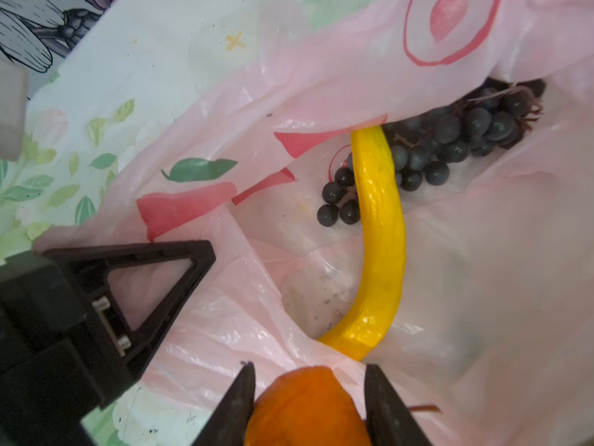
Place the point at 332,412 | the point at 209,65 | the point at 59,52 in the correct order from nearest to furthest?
the point at 332,412 < the point at 209,65 < the point at 59,52

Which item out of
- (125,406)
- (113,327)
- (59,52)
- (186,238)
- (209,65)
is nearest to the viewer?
(113,327)

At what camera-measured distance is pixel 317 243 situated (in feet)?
0.727

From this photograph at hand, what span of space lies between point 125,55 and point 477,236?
1.301ft

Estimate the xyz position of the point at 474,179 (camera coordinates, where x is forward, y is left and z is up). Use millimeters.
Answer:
(213, -156, 35)

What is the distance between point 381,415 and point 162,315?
0.120m

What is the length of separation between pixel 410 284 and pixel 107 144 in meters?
0.325

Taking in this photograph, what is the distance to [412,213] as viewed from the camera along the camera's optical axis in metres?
0.215

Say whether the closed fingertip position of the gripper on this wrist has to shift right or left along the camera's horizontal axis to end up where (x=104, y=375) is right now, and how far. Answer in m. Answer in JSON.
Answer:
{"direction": "left", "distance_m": 0.088}

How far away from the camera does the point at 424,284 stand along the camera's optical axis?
0.202 metres

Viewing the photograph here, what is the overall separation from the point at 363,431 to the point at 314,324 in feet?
0.451

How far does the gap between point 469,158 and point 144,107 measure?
323mm

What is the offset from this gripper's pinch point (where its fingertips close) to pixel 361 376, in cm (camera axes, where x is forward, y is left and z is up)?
(6.2, -3.7, -3.6)

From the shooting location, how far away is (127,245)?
13.3cm

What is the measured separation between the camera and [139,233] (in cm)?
14.2

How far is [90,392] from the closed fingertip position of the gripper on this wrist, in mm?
86

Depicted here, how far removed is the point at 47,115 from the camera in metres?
0.293

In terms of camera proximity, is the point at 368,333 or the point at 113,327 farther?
the point at 368,333

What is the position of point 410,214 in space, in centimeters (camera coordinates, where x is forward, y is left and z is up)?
(21.5, -10.0, 0.6)

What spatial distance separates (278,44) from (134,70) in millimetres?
158

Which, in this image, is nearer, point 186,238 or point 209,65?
point 186,238

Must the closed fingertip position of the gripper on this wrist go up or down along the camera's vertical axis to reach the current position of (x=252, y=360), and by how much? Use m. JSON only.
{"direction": "down", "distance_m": 0.033}

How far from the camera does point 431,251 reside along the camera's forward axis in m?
0.206

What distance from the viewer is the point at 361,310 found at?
17.5 centimetres

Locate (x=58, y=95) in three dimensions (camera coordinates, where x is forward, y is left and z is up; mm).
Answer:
(297, 259, 130)

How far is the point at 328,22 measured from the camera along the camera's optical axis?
0.878 ft

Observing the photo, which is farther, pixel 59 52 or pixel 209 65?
pixel 59 52
